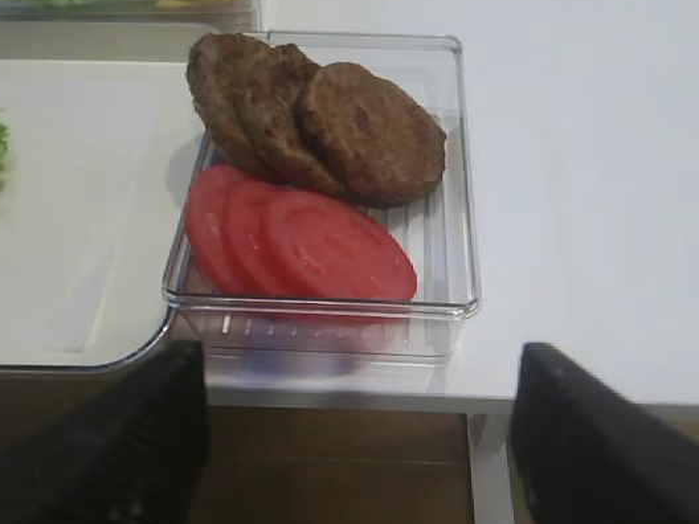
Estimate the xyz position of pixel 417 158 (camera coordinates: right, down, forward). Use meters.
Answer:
(0.037, -0.056, 0.346)

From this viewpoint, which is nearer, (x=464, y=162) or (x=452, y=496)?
(x=464, y=162)

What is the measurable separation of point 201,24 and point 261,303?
24.4cm

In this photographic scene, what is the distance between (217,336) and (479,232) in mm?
154

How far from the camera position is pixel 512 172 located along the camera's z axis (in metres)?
0.386

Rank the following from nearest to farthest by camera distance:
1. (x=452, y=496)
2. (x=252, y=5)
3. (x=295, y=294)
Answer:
(x=295, y=294) < (x=252, y=5) < (x=452, y=496)

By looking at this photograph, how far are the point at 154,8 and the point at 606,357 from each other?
356 millimetres

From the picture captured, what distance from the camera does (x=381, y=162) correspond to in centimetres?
33.3

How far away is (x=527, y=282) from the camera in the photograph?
34.0 cm

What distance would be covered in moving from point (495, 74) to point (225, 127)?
0.675 feet

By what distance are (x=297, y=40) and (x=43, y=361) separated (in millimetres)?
242

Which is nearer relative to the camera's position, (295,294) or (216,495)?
(295,294)

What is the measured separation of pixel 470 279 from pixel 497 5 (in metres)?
0.282

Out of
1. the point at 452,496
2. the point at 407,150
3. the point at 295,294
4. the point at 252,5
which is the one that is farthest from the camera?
the point at 452,496

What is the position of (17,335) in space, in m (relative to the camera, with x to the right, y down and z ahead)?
(-0.165, 0.036, 0.328)

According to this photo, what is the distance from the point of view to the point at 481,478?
1020 millimetres

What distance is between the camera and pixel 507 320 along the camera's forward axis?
0.327m

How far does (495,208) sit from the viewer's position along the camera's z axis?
37.1 centimetres

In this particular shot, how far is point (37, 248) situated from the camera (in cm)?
35.9

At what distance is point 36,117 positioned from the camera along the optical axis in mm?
421

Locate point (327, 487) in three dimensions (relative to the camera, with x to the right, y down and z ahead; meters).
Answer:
(-0.035, 0.363, 1.046)

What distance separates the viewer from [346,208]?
0.332m

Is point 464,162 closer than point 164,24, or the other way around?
point 464,162
